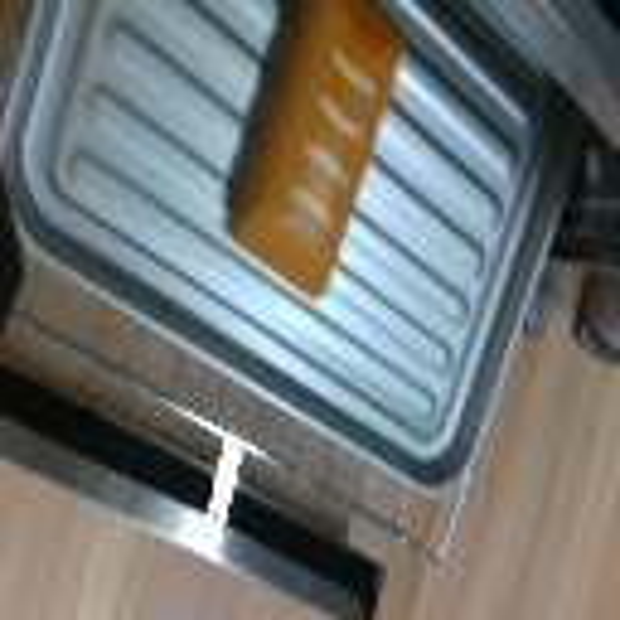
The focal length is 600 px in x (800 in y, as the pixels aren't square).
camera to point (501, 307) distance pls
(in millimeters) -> around 368 mm
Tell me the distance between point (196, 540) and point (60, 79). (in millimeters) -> around 218 mm
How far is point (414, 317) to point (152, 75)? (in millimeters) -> around 174 mm
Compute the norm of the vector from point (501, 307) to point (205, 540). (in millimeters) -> around 215 mm
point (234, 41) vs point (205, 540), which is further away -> point (205, 540)
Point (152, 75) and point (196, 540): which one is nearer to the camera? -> point (152, 75)
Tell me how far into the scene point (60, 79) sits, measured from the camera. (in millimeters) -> around 282 mm
